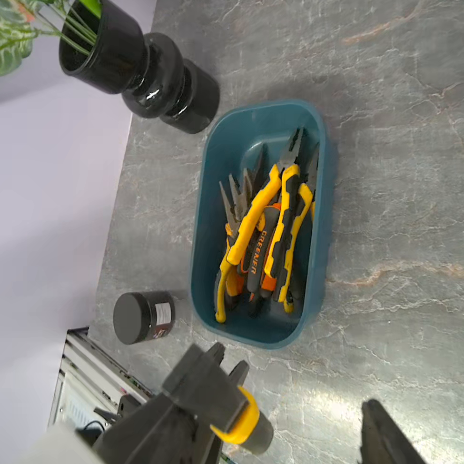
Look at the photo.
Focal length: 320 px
At its longest, the small jar measures roughly 3.4 inches.
The range from the camera to the dark teal storage box is 15.5 inches.
The camera's distance to the small jar comes out to 17.8 inches.
The distance from the dark teal storage box near (250, 126) to the small jar near (145, 311) is 10.9 inches.
